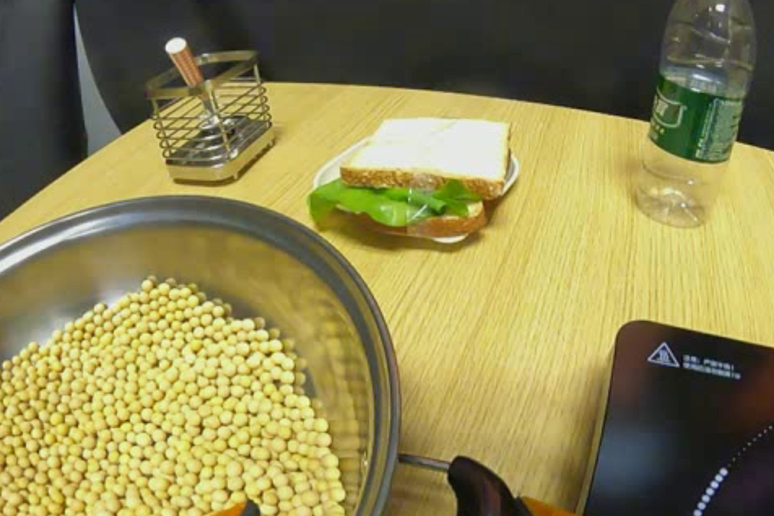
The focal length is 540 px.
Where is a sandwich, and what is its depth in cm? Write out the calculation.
Pixel: (425, 173)
Opposite edges: (339, 178), (506, 178)
Size in pixels = 506 - 339 = 167 px
Physical size: about 11.5 cm
Distance = focal length * physical size / size in pixels = 540 * 11.5 / 167 = 37.2 cm
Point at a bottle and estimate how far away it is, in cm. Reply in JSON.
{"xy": [708, 43], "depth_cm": 23.6}
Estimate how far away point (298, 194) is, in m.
0.427
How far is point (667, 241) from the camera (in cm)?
32.4
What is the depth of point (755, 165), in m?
0.388
